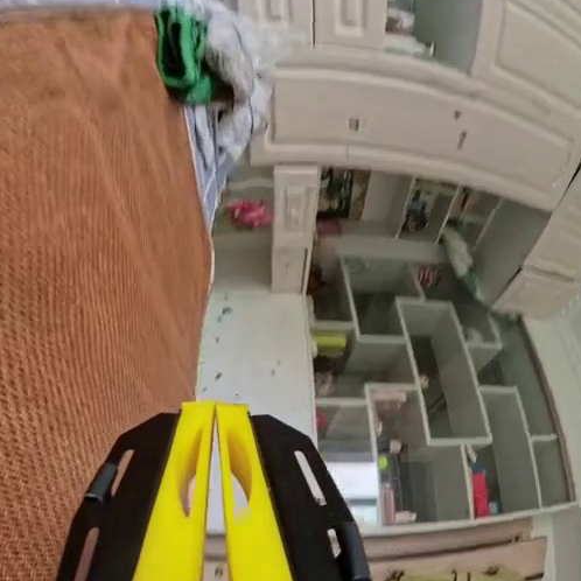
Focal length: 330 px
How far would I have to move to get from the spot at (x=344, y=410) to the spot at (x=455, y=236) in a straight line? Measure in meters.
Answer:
1.818 meters.
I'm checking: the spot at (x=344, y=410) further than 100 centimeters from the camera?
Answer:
Yep.
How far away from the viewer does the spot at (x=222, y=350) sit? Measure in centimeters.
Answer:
220.1 centimeters.
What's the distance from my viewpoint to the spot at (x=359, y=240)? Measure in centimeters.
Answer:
283.6 centimeters.
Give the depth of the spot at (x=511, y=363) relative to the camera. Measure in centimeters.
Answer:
271.7 centimeters.
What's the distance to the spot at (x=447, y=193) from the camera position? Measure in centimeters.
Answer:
250.4 centimeters.
